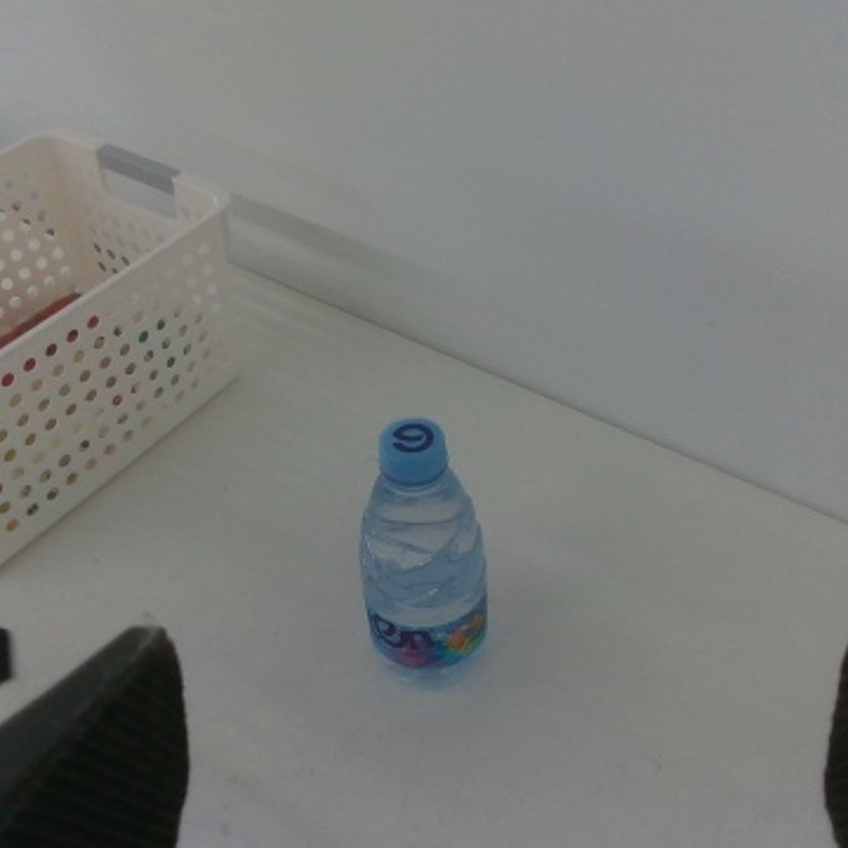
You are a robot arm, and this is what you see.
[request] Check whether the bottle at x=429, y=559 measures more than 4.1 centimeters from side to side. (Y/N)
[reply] Y.
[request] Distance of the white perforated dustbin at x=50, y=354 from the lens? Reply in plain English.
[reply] I'd say 60.8 centimeters.
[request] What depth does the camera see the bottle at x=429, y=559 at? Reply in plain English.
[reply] I'd estimate 50.6 centimeters.
